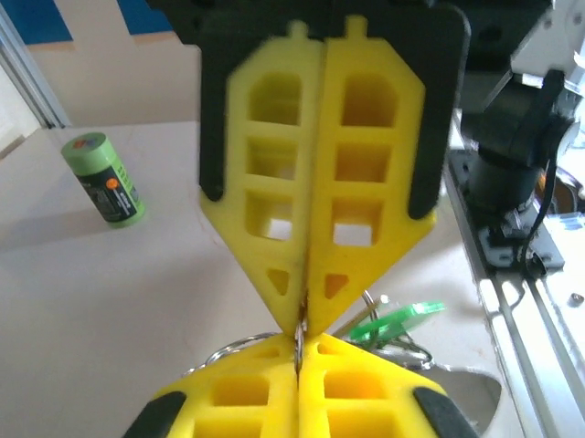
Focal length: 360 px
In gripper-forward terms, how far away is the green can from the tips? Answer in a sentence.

Measured along the approach axis, the fingertips are short of the green can by 29.6 cm.

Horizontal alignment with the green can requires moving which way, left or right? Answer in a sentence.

In this image, the green can sits on the gripper's left.

